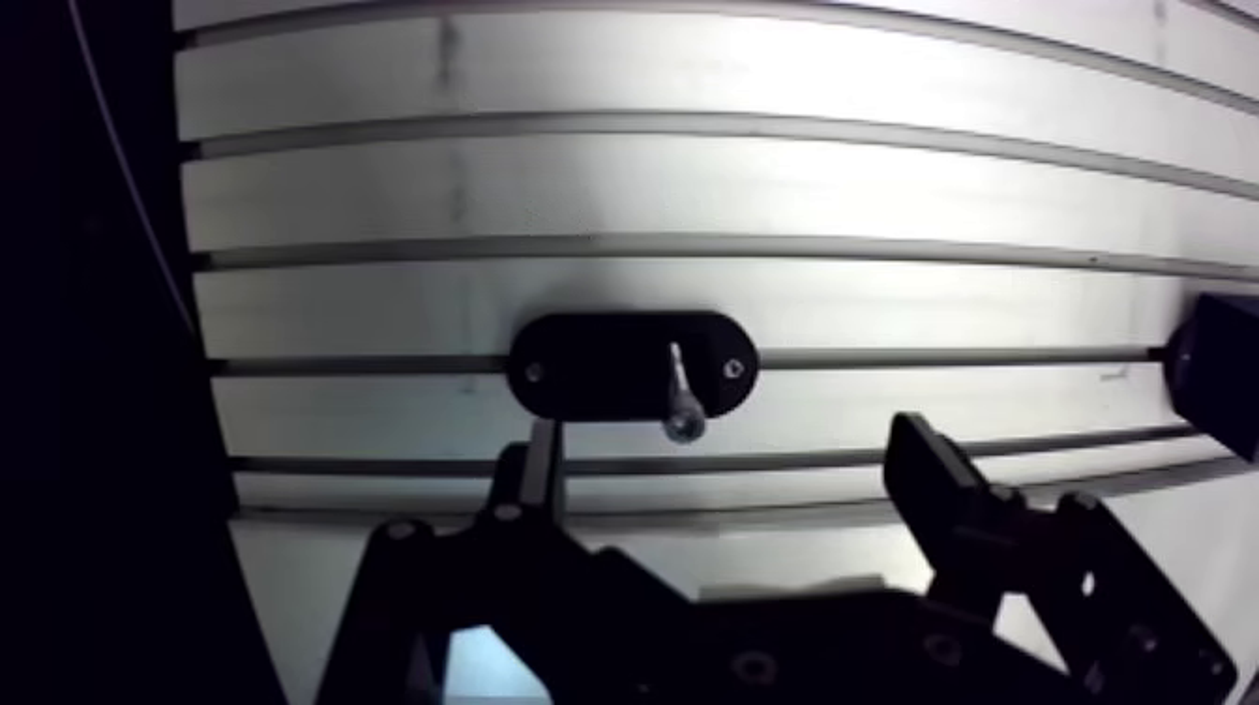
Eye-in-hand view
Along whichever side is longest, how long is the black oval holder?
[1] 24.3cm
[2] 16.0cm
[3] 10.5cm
[3]

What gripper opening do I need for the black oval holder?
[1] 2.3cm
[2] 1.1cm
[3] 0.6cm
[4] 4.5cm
[4]

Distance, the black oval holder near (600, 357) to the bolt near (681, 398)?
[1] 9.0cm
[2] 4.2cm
[2]

